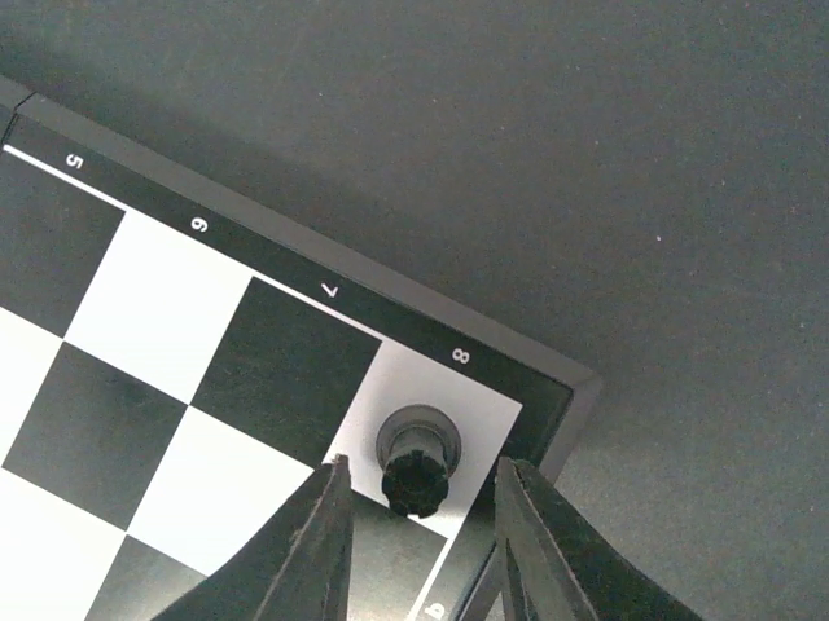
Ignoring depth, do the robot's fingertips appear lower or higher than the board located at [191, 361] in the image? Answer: The robot's fingertips are lower in the image.
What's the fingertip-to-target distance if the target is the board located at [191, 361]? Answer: About 0.057 meters from the board.
